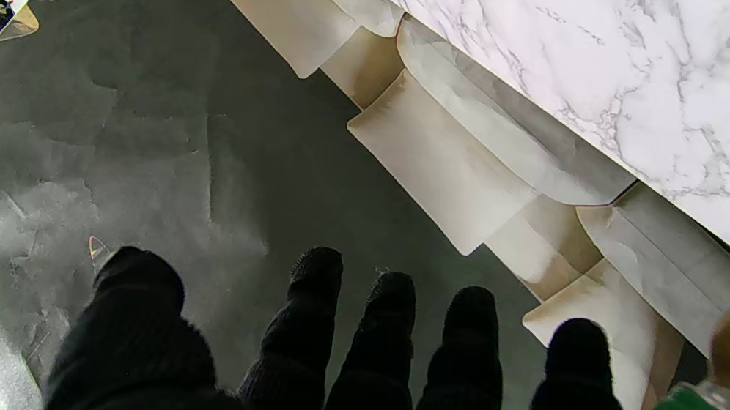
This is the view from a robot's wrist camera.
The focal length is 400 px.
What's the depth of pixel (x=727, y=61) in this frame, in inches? 8.4
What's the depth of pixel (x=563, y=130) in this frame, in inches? 24.0
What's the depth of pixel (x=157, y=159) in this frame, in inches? 29.3
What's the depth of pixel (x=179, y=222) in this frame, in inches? 28.1
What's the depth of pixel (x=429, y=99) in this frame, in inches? 27.4
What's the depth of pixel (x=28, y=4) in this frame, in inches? 35.2
